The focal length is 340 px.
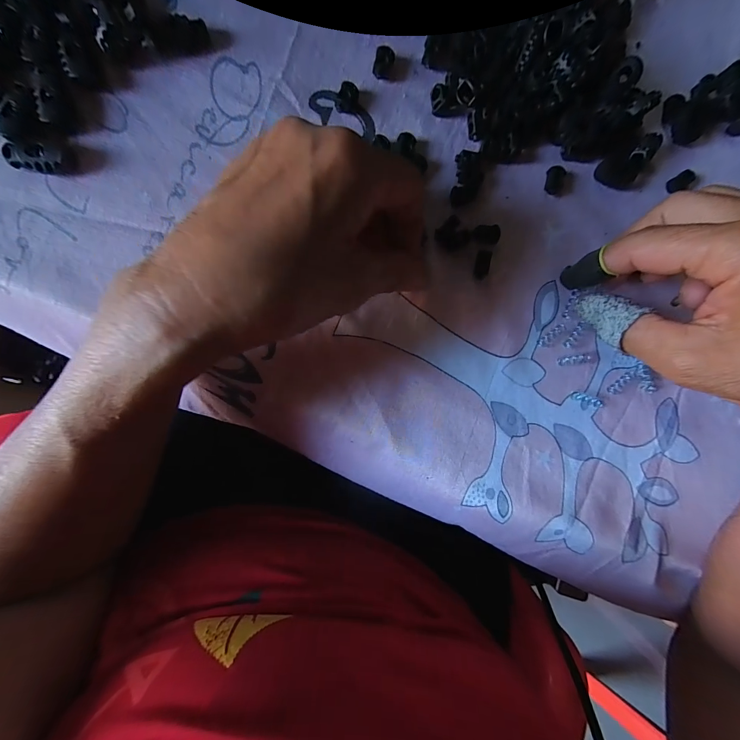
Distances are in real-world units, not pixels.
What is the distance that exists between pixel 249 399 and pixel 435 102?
0.667 feet

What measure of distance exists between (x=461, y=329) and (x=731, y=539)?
19.6 centimetres

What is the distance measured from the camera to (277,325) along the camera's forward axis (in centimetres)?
12.3

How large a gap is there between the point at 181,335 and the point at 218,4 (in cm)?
20.5

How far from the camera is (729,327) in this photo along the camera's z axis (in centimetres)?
14.4

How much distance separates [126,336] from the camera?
0.364ft

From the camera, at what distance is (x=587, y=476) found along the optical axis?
0.693 ft

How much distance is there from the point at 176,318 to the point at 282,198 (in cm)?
5.4

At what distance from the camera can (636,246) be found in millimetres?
164

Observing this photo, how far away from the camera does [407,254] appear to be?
173 mm

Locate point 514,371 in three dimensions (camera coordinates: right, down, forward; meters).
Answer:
(0.089, 0.001, 0.206)

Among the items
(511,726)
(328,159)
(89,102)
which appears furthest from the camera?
(89,102)

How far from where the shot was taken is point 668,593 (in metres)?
0.23

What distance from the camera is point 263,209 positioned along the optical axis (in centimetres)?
11.6

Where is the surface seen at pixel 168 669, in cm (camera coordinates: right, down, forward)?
(-8.1, 12.0, 13.5)

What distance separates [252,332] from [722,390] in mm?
201

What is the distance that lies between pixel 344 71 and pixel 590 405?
9.80 inches

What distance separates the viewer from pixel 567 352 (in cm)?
21.0

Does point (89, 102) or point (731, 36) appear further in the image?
point (731, 36)

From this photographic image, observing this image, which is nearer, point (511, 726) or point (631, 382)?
point (511, 726)

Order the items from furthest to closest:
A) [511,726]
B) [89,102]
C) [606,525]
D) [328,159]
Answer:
[606,525] → [89,102] → [511,726] → [328,159]

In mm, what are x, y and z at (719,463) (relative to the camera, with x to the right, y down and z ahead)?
(231, 62, 223)

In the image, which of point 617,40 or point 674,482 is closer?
point 617,40
